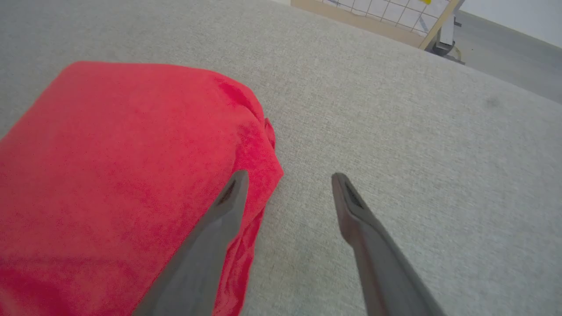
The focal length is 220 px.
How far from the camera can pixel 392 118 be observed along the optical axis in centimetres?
19.6

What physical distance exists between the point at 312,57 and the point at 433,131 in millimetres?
135

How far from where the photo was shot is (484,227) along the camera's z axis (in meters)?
0.16

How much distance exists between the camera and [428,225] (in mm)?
158

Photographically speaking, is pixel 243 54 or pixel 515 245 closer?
pixel 515 245

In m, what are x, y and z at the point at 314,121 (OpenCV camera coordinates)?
(0.029, -0.031, 0.190)

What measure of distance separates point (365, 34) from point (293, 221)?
0.23 meters

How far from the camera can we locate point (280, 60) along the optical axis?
22.0 centimetres

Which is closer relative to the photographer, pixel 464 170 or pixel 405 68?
pixel 464 170

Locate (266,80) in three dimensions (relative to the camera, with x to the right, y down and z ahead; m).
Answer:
(-0.014, -0.074, 0.208)

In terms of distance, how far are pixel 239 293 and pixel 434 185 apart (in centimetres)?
16.5

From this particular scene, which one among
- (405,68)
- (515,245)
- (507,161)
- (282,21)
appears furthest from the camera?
(282,21)

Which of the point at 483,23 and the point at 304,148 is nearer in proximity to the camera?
the point at 304,148

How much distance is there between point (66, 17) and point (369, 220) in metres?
0.39

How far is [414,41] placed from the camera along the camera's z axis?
0.68m

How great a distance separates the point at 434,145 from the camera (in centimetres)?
18.6

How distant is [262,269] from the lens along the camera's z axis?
0.481ft

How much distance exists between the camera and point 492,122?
20.2 cm

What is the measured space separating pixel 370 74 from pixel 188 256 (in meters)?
0.23

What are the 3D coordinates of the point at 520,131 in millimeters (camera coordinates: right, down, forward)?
(231, -25, 200)

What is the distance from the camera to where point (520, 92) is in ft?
0.74

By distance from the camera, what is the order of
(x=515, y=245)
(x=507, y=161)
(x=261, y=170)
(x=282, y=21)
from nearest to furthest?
(x=261, y=170) → (x=515, y=245) → (x=507, y=161) → (x=282, y=21)

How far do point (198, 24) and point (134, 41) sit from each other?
0.07 metres
